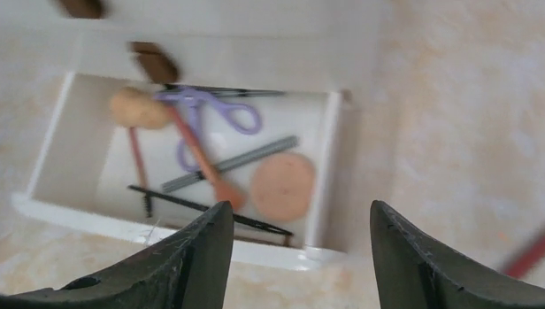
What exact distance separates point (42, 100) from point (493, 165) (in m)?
0.475

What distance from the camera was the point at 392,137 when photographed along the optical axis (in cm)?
33.0

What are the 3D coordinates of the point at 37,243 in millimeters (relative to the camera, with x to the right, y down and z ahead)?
(-235, 90, 408)

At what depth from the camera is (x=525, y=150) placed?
0.294 metres

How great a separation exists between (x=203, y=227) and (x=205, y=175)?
236mm

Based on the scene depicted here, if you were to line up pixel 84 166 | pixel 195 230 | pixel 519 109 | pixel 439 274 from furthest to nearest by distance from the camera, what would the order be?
pixel 84 166, pixel 519 109, pixel 195 230, pixel 439 274

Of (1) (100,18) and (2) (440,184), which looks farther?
(2) (440,184)

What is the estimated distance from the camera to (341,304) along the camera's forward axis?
1.007 feet

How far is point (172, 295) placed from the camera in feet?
0.266

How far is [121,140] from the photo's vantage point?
15.91 inches

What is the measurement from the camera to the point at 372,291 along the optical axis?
30.2cm

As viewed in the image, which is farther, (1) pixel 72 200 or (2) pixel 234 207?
(1) pixel 72 200

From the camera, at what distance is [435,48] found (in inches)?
13.39

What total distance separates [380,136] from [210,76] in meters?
0.155

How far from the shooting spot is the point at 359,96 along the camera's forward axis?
1.145ft

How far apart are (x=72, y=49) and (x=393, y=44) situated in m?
0.268

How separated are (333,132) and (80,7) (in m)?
0.170

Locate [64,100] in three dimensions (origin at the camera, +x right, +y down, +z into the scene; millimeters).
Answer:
(-178, -46, 347)

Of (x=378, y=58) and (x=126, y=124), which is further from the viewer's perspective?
(x=126, y=124)

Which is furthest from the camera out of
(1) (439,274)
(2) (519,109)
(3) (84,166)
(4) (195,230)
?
(3) (84,166)

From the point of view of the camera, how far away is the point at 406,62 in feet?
1.131

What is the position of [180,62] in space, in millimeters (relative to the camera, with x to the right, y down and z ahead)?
(-61, -63, 268)

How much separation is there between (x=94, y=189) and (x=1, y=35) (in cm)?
26.7
